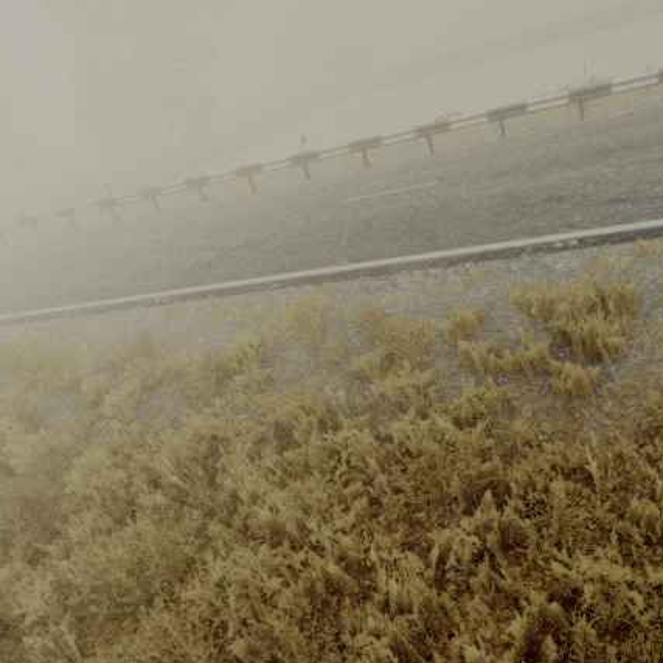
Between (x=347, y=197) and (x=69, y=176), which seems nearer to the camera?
(x=347, y=197)

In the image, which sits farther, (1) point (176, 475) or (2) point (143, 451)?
(2) point (143, 451)

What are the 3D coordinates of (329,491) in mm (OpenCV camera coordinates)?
(5, 1381, 4267)

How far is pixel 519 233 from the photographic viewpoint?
7.45 metres

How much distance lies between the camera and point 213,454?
5699 mm

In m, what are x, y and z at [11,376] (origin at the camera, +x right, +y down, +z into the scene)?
(-4.93, 0.72, 8.36)

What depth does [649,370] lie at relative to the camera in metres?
4.37

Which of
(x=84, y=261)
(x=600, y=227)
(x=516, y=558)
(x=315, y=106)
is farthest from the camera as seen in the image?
(x=315, y=106)

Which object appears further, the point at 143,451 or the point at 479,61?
the point at 479,61

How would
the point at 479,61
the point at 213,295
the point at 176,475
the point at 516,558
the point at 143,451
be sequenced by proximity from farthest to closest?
the point at 479,61
the point at 213,295
the point at 143,451
the point at 176,475
the point at 516,558

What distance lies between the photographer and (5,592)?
4548 millimetres

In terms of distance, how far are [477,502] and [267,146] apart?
1152 inches

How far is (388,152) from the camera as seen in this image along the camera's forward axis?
16566 mm

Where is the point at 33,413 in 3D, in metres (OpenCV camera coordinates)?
(-4.17, 1.18, 7.53)

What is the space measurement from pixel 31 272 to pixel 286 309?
459 inches

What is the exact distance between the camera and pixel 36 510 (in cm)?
540

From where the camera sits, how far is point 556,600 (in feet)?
10.1

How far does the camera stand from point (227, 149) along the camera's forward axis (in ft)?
107

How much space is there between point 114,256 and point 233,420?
30.9 feet
